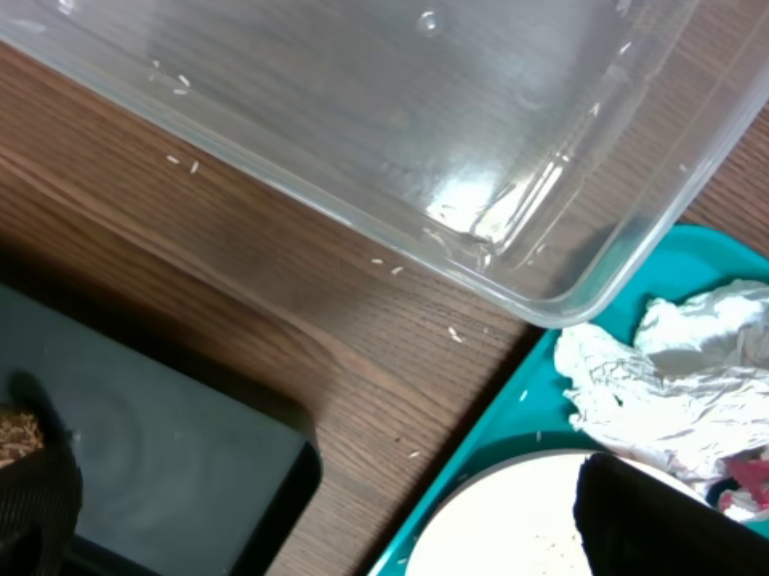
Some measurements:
* **tool tip to the teal tray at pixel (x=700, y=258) along axis:** 17.5 cm
* **the teal tray left/right of gripper:** right
